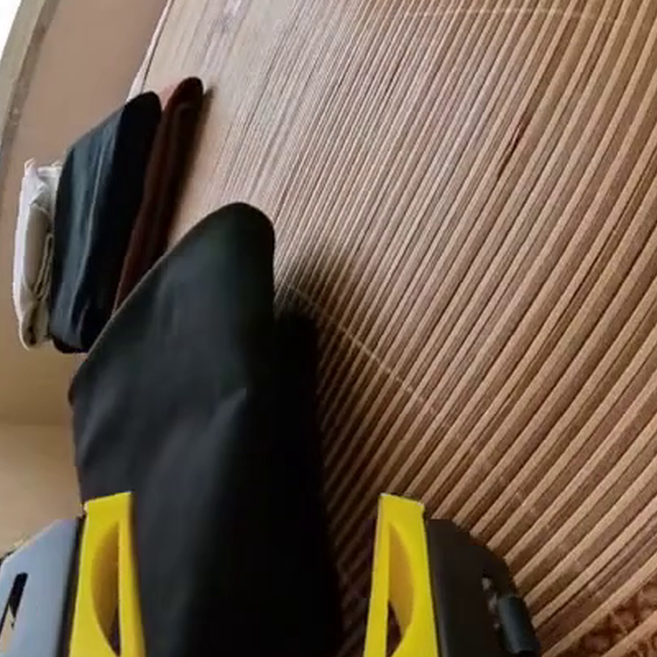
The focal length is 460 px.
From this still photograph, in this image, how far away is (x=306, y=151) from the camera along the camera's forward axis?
0.31 metres

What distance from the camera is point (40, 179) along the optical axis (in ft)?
2.39

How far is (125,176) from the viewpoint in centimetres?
52.5

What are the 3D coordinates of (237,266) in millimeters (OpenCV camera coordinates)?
(-47, -34, 246)

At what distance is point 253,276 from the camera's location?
241 mm

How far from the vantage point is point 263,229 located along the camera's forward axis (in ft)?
0.87

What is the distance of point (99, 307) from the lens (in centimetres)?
53.0

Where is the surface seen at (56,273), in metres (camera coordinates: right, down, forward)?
(-0.405, -0.112, 0.645)

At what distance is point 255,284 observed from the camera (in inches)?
9.38

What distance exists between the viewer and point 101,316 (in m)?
0.53

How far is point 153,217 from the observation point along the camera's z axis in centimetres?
53.0
